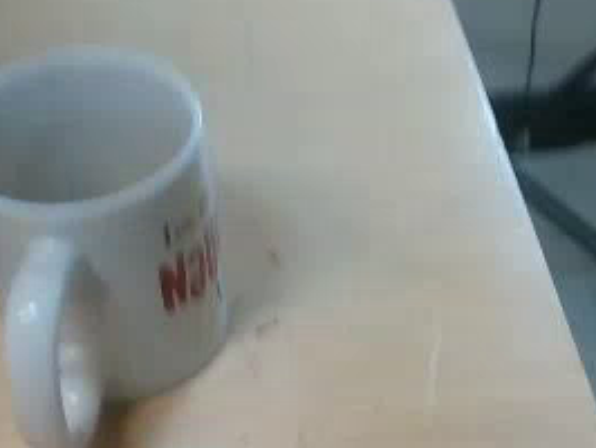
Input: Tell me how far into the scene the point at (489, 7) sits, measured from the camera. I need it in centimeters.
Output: Around 155.8 cm.
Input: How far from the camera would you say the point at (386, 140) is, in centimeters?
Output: Estimated at 57.6 cm.
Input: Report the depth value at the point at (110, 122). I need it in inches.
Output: 19.0 in, roughly.
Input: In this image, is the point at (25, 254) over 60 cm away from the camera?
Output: No
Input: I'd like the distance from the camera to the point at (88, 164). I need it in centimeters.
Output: Close to 49.2 cm.
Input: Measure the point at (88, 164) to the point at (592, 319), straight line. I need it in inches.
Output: Approximately 42.8 in.
